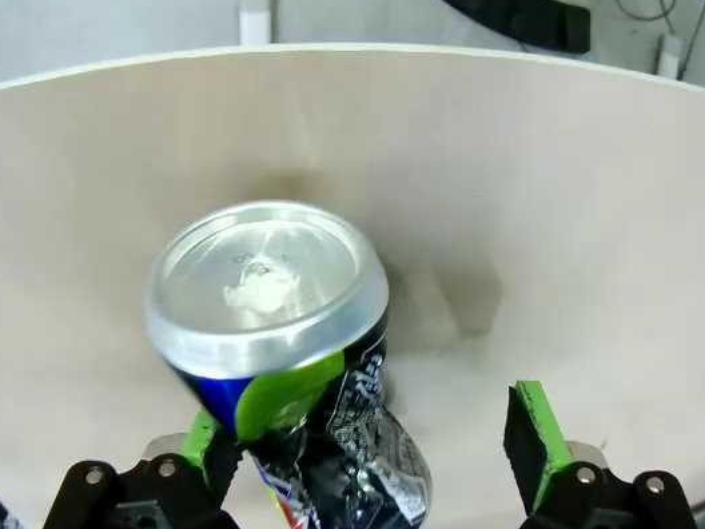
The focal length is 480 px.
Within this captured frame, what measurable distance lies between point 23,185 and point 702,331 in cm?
25.2

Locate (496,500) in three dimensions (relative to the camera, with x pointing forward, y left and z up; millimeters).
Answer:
(219, -73, -119)

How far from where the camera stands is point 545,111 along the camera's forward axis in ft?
0.37

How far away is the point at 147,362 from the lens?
14.5 cm

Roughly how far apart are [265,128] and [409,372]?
0.302 ft

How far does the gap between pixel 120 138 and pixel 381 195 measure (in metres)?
0.07

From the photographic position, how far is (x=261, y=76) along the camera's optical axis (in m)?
0.10

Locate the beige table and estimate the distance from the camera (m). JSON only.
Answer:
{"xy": [558, 183], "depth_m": 0.125}

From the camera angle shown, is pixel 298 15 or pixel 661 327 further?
pixel 298 15

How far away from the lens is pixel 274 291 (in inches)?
3.92

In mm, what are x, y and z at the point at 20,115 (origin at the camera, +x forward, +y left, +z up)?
(98, 84, 38)

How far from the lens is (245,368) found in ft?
0.31

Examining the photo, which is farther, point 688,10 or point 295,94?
point 688,10

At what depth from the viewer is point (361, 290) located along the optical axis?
0.10 metres

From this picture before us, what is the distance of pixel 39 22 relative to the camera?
773 mm

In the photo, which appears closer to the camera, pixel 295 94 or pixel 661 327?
pixel 295 94

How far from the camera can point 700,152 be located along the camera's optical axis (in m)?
0.12

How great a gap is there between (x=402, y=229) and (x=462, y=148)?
0.087ft
